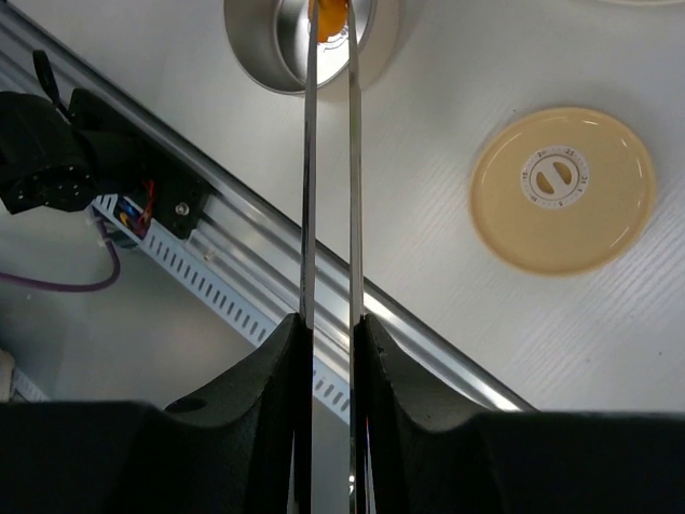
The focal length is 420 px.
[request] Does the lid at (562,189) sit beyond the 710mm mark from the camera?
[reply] No
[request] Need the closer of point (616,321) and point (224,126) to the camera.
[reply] Point (616,321)
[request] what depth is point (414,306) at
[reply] About 360mm
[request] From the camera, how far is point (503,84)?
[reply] About 293mm
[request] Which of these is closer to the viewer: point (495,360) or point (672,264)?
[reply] Point (672,264)
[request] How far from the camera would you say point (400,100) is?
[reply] About 324mm
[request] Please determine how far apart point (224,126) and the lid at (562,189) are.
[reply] About 292mm
